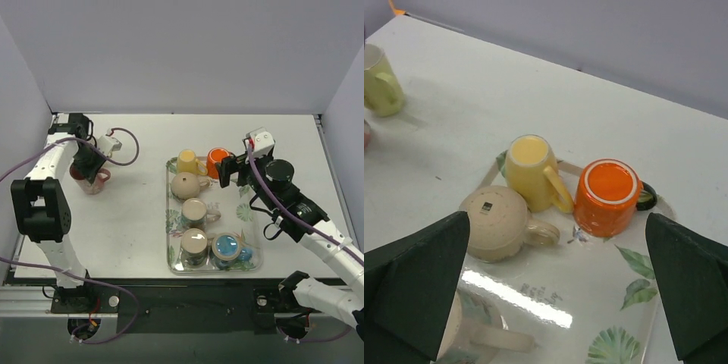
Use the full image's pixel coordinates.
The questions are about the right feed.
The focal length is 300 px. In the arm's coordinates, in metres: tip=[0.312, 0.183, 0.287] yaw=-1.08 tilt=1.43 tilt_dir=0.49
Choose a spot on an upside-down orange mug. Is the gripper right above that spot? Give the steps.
Upside-down orange mug: pixel (607, 195)
Spot straight below the gripper: (561, 311)
Offset right in the image ≈ 0.058 m
Offset up in the image ≈ 0.128 m
Image right, in the arm's axes = (cos(yaw), sin(yaw)) = (cos(-1.08), sin(-1.08)) = (0.471, -0.882)
Image up, in the arm's axes = (-sin(yaw), cos(yaw)) = (0.882, 0.471)
Move = offset right × image right + offset up × image up = 0.058 × (0.471, -0.882) + 0.128 × (0.882, 0.471) = (0.140, 0.009) m
Target = tip + move = (0.312, 0.183) + (0.140, 0.009) = (0.452, 0.192) m
Length of the move = √(0.140² + 0.009²) = 0.140 m
Lined up (within 0.02 m)? 0.140 ≥ 0.02, so no
